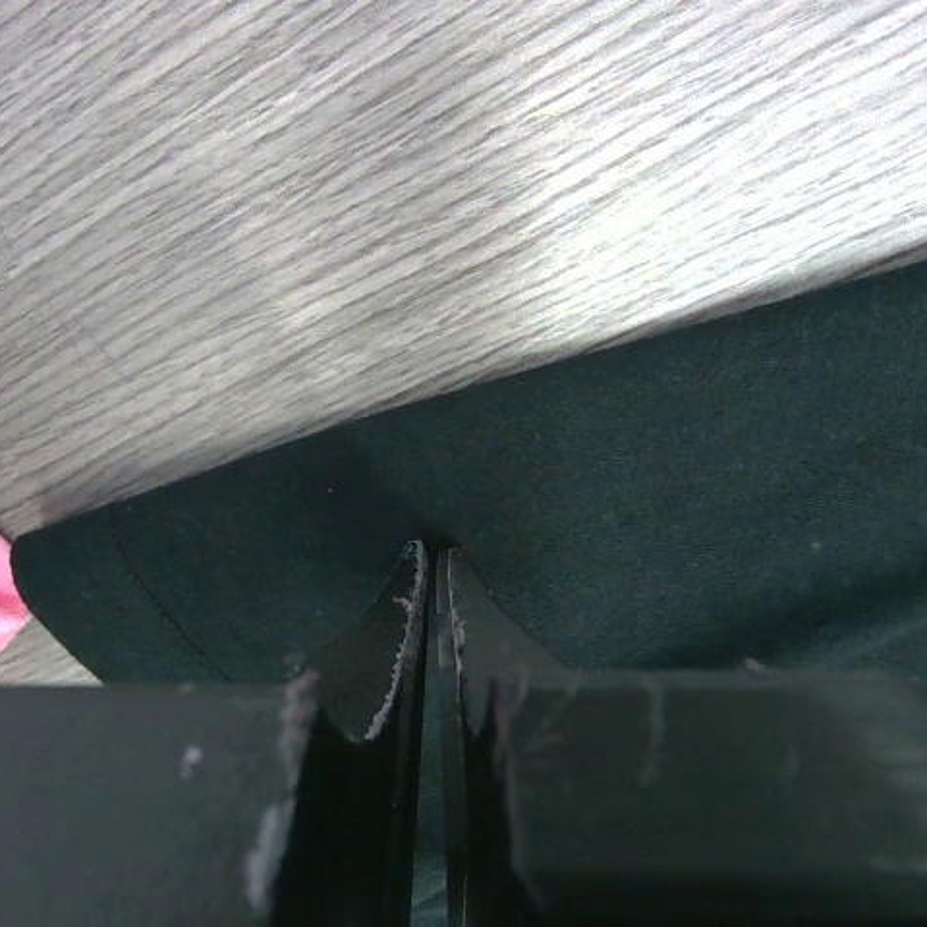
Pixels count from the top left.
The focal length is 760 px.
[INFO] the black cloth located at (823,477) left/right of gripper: right
